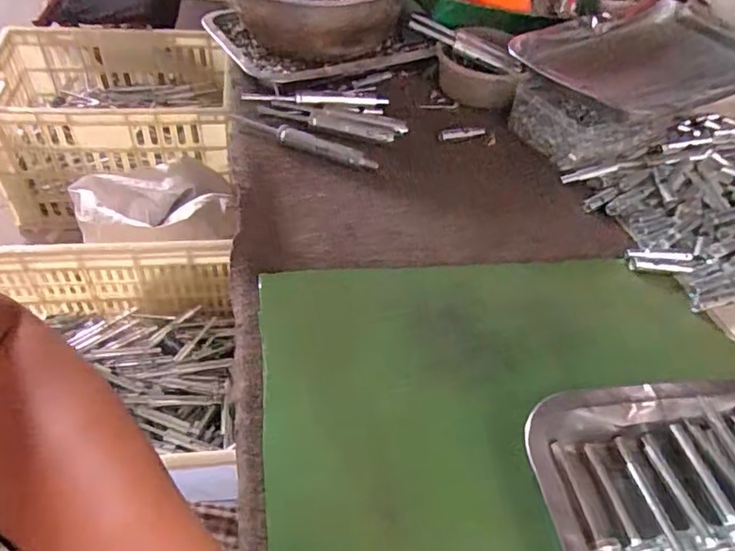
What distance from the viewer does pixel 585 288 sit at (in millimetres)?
450

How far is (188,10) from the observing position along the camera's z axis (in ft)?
4.476

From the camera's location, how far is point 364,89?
2.038ft

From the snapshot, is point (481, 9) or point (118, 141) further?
point (118, 141)

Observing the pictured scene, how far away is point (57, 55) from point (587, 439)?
4.312ft

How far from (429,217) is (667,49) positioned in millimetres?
357

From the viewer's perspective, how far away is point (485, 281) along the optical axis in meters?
0.443

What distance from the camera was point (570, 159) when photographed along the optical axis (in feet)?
1.799

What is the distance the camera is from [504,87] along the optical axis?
59.0 cm

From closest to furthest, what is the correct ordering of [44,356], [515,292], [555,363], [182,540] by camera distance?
[182,540] < [44,356] < [555,363] < [515,292]

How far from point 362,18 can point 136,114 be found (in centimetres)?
60.4

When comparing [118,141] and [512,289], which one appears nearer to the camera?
[512,289]

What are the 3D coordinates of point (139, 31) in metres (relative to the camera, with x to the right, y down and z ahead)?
(-0.496, -0.530, 1.174)

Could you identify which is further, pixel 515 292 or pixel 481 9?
pixel 481 9

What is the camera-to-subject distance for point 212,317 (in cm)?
91.6

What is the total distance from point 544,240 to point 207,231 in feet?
1.957

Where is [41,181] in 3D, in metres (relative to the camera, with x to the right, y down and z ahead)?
(-0.669, -0.192, 1.102)

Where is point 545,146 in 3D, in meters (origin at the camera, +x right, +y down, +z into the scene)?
(0.180, -0.130, 0.562)

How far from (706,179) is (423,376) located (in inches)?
14.10

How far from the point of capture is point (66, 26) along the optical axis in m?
1.134

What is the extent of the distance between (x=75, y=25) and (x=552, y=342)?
3.888 ft

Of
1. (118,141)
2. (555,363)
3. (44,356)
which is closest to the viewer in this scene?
(44,356)

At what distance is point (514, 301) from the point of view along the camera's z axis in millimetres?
433
